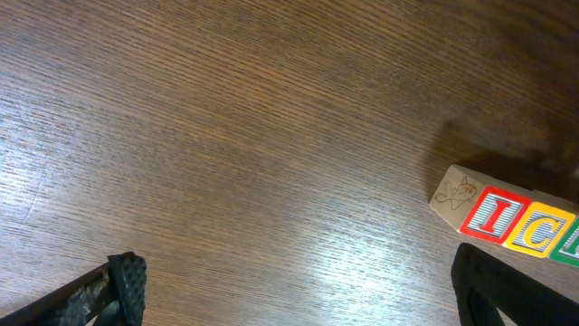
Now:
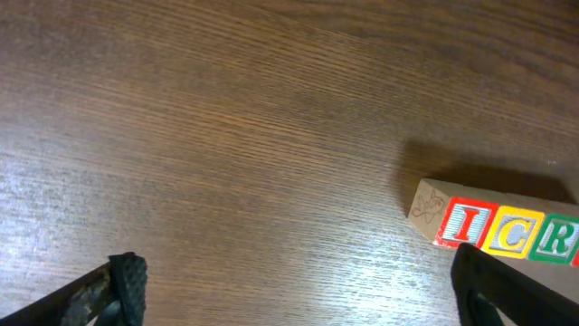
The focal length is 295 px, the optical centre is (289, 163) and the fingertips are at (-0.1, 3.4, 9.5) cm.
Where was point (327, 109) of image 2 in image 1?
[369, 76]
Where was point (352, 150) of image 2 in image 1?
[386, 125]
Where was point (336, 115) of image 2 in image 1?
[377, 84]
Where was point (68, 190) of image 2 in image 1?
[82, 127]
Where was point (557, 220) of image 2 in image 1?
out of view
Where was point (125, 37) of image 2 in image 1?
out of view
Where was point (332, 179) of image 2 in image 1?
[361, 152]
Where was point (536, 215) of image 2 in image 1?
[567, 216]
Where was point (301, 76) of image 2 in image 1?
[348, 36]
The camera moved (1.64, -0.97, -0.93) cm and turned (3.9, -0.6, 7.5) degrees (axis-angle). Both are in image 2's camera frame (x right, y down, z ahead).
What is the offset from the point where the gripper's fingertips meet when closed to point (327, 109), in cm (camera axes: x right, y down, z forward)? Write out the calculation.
In image 1: (369, 76)
Lens distortion: small
Corrected for the turn = (369, 76) rotated by (-3.9, 0.6, -7.5) degrees = (360, 88)
Shift in x = 360 - 327 = 33 px
Pixels from centre = 360 - 289 = 71 px
Depth = (focal length * move right - pixels from centre * move ahead) / shift = (295 * 1.64 - 71 * (-0.93)) / 33 = (483.8 - (-66.03)) / 33 = 549.83 / 33 = 16.7 cm
Right of the camera = (x - centre x) * depth / focal length = (327 - 289) * 16.7 / 295 = 2.2 cm
Down from the camera = (y - centre y) * depth / focal length = (109 - 163) * 16.7 / 295 = -3.1 cm
From the fingertips = (right, down, depth) - fingertips = (2.2, -3.1, 16.7) - (-0.1, 3.4, 9.5) = (2.3, -6.5, 7.2) cm
Would the fingertips close on that exact spot? no
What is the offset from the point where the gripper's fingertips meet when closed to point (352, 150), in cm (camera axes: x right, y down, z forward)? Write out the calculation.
In image 1: (386, 125)
Lens distortion: small
Corrected for the turn = (386, 125) rotated by (-3.9, 0.6, -7.5) degrees = (384, 133)
Shift in x = 384 - 352 = 32 px
Pixels from centre = 384 - 289 = 95 px
Depth = (focal length * move right - pixels from centre * move ahead) / shift = (295 * 1.64 - 95 * (-0.93)) / 32 = (483.8 - (-88.35)) / 32 = 572.15 / 32 = 17.9 cm
Right of the camera = (x - centre x) * depth / focal length = (352 - 289) * 17.9 / 295 = 3.8 cm
Down from the camera = (y - centre y) * depth / focal length = (150 - 163) * 17.9 / 295 = -0.8 cm
From the fingertips = (right, down, depth) - fingertips = (3.8, -0.8, 17.9) - (-0.1, 3.4, 9.5) = (3.9, -4.2, 8.4) cm
Would the fingertips close on that exact spot? no
